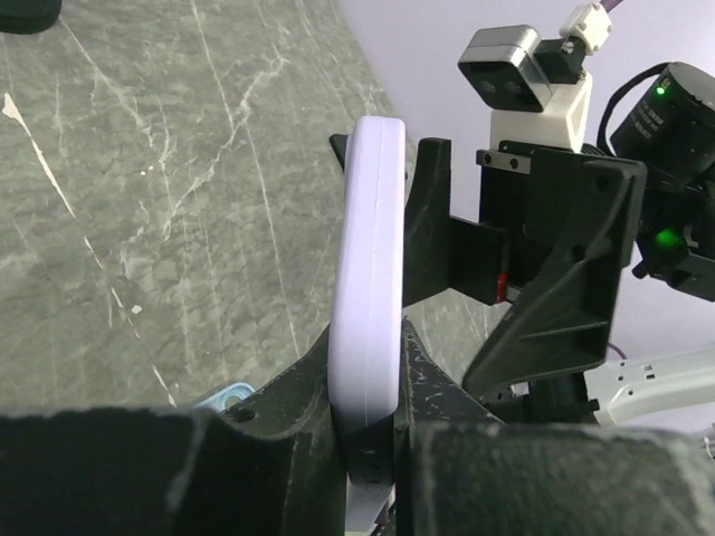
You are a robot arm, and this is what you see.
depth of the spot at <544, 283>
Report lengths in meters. 0.211 meters.
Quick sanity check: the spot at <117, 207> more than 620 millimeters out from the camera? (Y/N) N.
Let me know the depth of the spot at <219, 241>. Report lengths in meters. 0.437 meters.
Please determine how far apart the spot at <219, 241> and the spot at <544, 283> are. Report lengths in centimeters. 30.7 centimeters.
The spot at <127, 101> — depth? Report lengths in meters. 0.433 meters.
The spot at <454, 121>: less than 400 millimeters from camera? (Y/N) N.
